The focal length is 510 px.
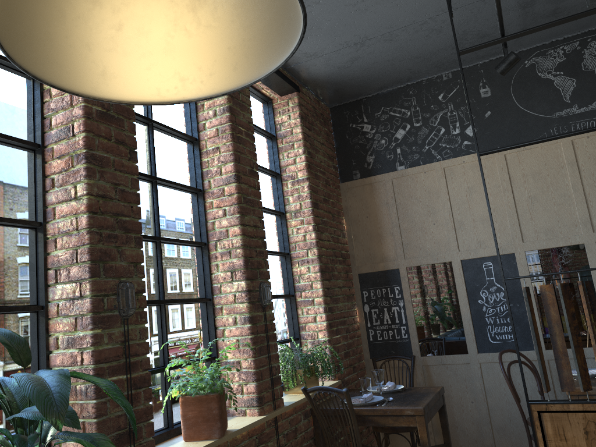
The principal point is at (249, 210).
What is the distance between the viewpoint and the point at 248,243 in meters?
3.13

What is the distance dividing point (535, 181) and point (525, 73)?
36.5 inches

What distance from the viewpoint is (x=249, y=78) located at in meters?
1.10

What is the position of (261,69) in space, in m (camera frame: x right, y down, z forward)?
(0.03, -0.29, 1.07)

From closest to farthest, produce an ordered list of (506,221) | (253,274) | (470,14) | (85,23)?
(85,23) < (253,274) < (470,14) < (506,221)

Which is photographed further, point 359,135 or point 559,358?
point 359,135

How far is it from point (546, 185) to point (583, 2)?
4.46 ft

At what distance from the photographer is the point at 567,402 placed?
7.84 feet

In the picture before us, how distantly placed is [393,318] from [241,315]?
2.05m

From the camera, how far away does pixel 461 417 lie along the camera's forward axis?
418cm

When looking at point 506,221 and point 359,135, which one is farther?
point 359,135

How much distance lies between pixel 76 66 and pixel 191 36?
0.86 ft

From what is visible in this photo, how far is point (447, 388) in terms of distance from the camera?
4.26 m

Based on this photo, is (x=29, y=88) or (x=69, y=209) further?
(x=29, y=88)

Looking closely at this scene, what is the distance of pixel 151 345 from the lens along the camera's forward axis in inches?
103

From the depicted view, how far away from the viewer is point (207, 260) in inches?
124

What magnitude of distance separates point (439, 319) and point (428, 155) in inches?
56.9

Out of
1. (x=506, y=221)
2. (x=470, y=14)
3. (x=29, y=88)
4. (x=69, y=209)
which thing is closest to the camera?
(x=69, y=209)

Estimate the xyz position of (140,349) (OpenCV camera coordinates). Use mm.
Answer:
(-451, 580, 2135)

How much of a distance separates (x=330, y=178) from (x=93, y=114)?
9.60ft

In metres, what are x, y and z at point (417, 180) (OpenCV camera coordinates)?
(1.50, -0.26, 4.60)

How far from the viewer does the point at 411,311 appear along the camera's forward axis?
447 cm

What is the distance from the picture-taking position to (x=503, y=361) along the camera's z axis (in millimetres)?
4079
